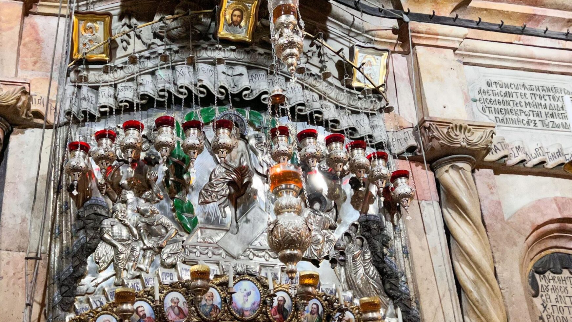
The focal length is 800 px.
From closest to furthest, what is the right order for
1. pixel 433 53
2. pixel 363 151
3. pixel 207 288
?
pixel 207 288 → pixel 363 151 → pixel 433 53

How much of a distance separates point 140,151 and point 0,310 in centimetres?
133

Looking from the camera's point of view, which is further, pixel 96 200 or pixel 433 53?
pixel 433 53

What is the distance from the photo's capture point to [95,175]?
553cm

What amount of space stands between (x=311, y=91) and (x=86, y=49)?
1776 millimetres

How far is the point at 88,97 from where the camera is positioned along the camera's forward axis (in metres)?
5.86

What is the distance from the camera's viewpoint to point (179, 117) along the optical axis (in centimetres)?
604

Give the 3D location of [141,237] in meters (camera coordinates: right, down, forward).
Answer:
(-0.97, 0.51, 5.35)

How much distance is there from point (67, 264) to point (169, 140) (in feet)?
3.37

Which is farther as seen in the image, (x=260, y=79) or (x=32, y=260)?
(x=260, y=79)

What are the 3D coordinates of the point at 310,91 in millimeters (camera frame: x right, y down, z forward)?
(193, -557, 6375)

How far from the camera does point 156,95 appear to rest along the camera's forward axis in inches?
233

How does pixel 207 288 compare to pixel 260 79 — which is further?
pixel 260 79

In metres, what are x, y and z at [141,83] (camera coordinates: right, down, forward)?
(-1.08, -0.58, 5.96)

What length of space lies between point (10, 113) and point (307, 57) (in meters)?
2.38

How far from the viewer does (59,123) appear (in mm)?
5673

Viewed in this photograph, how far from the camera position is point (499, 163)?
6713 millimetres

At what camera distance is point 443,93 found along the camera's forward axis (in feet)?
22.4

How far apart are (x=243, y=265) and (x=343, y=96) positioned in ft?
5.96

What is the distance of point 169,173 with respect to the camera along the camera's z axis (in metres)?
5.67

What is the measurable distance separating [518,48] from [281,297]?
386 cm

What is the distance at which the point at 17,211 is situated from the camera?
5.32m

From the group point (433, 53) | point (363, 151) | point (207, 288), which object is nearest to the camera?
point (207, 288)
